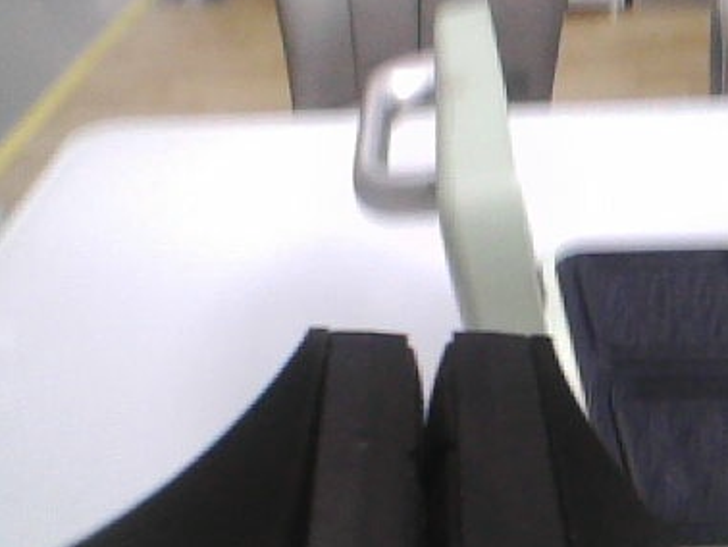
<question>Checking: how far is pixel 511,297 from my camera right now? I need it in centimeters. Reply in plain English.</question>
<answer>From the viewpoint of this photo, pixel 511,297 is 34.4 cm away.</answer>
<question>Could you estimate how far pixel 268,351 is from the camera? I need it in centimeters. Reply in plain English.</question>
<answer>Pixel 268,351 appears at a camera distance of 65.5 cm.</answer>
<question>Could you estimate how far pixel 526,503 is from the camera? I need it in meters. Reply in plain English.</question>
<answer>Looking through the camera, pixel 526,503 is about 0.084 m away.</answer>
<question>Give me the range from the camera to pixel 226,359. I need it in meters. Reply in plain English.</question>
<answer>The z-distance from the camera to pixel 226,359 is 0.653 m.</answer>
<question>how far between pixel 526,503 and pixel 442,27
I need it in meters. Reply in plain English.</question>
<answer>Going straight from pixel 526,503 to pixel 442,27 covers 0.419 m.</answer>
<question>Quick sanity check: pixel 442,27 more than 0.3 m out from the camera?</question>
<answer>Yes.</answer>
